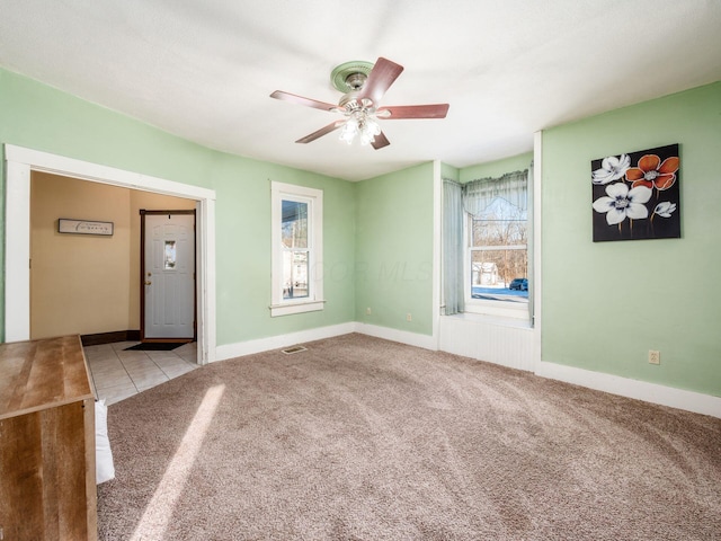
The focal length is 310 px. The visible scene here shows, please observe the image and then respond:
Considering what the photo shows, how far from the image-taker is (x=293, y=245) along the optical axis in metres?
4.75

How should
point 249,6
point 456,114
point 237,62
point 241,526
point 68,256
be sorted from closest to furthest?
point 241,526 → point 249,6 → point 237,62 → point 456,114 → point 68,256

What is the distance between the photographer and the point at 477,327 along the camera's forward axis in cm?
390

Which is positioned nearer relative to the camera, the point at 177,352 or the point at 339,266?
the point at 177,352

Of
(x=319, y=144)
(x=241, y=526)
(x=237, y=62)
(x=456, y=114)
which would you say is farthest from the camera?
(x=319, y=144)

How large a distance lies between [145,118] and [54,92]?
2.08 feet

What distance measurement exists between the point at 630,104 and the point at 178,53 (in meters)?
3.67

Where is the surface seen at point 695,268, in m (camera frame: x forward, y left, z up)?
(2.48, -2.69, 0.01)

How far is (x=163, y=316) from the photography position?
190 inches

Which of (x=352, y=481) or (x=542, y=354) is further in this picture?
(x=542, y=354)

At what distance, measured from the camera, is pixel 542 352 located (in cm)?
329

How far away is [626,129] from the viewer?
2.78m

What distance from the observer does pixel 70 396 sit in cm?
125

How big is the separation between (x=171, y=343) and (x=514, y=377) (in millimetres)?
4734

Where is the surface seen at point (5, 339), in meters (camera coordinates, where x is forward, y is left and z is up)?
(2.23, 2.57, -0.50)

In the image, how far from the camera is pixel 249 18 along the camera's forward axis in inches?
68.7

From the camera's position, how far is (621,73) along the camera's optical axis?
89.7 inches

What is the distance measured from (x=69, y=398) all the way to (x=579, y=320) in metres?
3.81

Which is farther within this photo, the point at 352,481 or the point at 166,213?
the point at 166,213

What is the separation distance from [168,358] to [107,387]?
897 mm

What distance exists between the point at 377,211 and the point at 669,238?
136 inches

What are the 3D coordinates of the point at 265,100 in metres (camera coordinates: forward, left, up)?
(2.64, 0.81, 1.45)

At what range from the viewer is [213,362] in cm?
371
